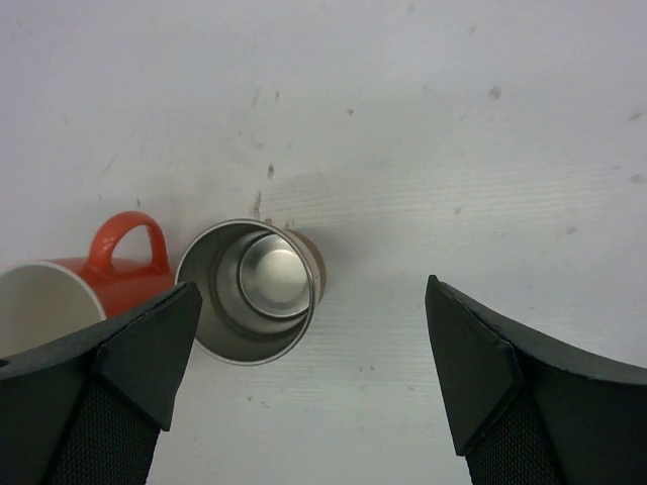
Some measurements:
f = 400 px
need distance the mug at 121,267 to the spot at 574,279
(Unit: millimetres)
291 millimetres.
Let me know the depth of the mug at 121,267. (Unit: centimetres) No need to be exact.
24 centimetres.
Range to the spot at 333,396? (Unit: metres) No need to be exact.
0.29 metres.
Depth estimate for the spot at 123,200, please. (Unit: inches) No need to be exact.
12 inches.
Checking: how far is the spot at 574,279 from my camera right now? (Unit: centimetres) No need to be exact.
26 centimetres.
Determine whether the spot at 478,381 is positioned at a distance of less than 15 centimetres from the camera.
Yes.
